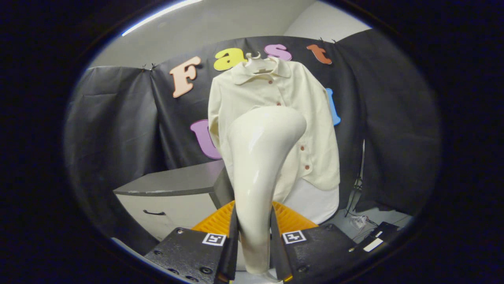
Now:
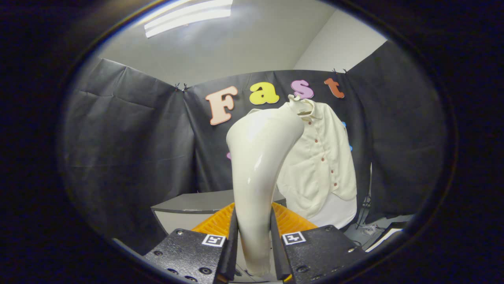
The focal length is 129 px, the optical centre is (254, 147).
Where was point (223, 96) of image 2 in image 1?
[185, 67]
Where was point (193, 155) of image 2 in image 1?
[157, 130]
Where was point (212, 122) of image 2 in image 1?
[174, 95]
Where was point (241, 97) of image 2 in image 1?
[205, 66]
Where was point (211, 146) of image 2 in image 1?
[174, 122]
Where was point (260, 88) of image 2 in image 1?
[226, 54]
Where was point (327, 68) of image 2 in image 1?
[313, 36]
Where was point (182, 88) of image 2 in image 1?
[149, 68]
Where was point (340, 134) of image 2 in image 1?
[316, 98]
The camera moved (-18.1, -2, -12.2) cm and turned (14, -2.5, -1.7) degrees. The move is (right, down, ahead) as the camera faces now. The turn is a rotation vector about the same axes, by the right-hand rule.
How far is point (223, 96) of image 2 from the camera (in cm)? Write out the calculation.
Same point in image 1: (185, 67)
Lens distortion: too large to triangulate
Estimated depth ~ 93.2 cm
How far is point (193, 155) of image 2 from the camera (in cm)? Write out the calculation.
Same point in image 1: (157, 130)
Lens distortion: too large to triangulate
Estimated depth ~ 82.4 cm
